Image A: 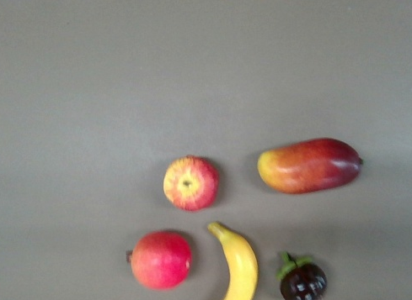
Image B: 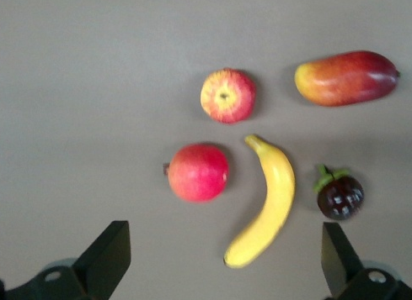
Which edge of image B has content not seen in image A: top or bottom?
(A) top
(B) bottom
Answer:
B
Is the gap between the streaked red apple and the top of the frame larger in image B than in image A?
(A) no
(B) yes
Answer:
A
